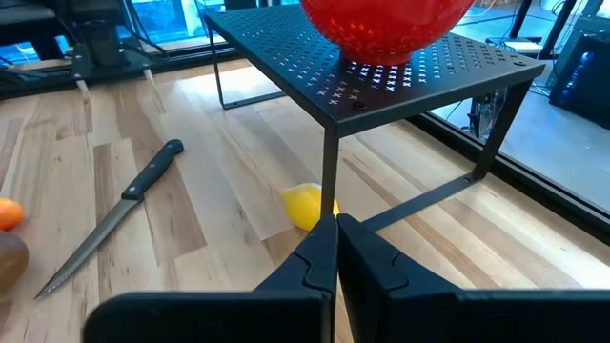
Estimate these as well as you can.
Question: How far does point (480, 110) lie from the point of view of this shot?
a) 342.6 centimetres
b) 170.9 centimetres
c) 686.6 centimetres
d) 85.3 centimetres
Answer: b)

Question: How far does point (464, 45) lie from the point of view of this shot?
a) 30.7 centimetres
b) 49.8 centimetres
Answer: a)

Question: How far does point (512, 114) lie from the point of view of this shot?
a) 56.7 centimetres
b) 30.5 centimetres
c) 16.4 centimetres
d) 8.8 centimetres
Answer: b)

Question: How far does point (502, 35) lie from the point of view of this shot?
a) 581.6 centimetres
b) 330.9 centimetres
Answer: b)

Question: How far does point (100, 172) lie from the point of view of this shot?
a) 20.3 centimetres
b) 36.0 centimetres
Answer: b)

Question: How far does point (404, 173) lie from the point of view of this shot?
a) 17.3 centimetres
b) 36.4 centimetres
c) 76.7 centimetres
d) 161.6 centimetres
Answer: b)

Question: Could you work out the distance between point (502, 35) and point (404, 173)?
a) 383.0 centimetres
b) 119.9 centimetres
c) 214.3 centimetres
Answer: a)

